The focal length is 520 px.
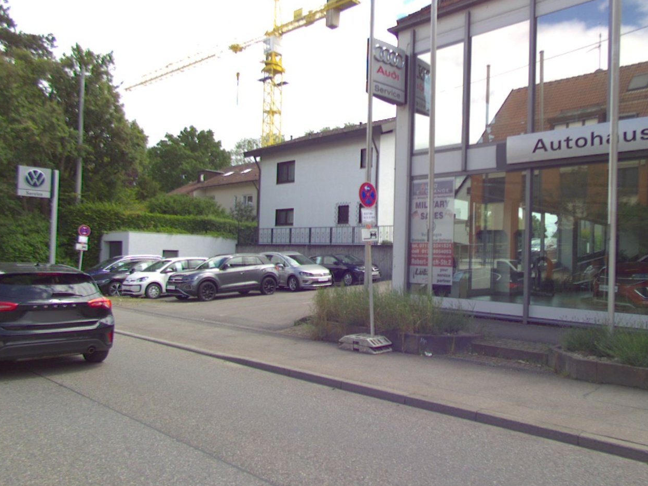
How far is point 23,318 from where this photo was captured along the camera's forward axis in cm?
672

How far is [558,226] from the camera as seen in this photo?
18972 millimetres

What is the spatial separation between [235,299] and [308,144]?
533 inches

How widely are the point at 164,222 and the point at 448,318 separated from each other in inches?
1069

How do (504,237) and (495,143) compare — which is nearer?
(495,143)

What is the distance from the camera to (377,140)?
26638 mm

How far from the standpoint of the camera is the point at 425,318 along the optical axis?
8.11 meters

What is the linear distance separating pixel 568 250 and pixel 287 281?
11.0 meters

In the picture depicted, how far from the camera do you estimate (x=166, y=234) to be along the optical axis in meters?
29.9

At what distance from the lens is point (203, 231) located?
3431cm

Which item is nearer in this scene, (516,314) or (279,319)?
(516,314)

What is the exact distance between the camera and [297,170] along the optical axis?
31.3 meters

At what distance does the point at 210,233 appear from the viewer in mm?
34208

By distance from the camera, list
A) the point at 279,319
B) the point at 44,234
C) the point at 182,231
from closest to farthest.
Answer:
1. the point at 279,319
2. the point at 44,234
3. the point at 182,231

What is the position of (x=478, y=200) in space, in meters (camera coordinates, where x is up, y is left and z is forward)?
(1.18, -4.47, 14.65)

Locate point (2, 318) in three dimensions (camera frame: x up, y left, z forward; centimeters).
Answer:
(-89, 383, 659)

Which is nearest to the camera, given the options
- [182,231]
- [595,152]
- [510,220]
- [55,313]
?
[55,313]

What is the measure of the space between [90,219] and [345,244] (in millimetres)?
14213

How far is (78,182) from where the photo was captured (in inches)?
1192

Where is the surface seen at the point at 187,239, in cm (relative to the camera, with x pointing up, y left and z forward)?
(21, 757, 2988)

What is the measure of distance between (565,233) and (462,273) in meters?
9.93

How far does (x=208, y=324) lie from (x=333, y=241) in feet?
55.8

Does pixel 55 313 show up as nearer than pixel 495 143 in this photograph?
Yes
